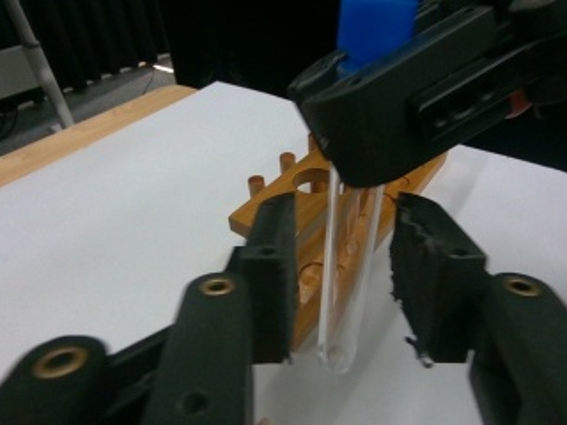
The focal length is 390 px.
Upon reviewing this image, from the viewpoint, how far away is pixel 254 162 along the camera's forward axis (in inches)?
14.79

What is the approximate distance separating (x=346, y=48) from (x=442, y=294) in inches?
2.36

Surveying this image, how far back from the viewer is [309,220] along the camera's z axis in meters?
0.176

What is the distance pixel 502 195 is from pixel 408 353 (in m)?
0.183

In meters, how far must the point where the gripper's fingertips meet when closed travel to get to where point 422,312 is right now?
0.036

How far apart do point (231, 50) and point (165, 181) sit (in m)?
1.162

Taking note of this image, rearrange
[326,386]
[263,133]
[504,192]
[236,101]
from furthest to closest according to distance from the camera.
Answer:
[236,101] > [263,133] > [504,192] > [326,386]

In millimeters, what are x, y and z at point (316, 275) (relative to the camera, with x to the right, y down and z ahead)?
(20, 38, 235)

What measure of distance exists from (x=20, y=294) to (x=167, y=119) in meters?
0.250

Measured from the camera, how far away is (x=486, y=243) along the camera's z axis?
0.275m

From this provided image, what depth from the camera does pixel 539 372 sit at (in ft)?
0.164

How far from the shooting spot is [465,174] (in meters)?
0.342

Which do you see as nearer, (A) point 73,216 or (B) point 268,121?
(A) point 73,216

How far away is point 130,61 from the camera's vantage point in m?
2.278

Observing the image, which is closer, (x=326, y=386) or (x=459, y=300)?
(x=459, y=300)

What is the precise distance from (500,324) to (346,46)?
0.068m

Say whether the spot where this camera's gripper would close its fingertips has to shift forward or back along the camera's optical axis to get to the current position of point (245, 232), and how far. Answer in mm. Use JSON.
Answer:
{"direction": "forward", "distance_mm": 65}

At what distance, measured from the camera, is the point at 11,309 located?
0.839 ft

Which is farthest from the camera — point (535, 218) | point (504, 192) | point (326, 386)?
point (504, 192)

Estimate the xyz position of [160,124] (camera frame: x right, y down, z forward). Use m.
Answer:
(-0.137, -0.099, 0.442)

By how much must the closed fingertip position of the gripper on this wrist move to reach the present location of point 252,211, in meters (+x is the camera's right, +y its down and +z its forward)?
(-0.032, -0.008, 0.070)

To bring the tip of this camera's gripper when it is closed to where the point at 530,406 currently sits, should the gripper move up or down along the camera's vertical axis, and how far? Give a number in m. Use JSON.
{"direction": "down", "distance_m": 0.019}

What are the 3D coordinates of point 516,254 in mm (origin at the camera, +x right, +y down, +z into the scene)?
(168, 30, 265)

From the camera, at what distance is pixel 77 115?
190.3 cm

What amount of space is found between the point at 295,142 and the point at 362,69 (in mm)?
318

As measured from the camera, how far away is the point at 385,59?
0.266 feet

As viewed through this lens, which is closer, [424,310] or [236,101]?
[424,310]
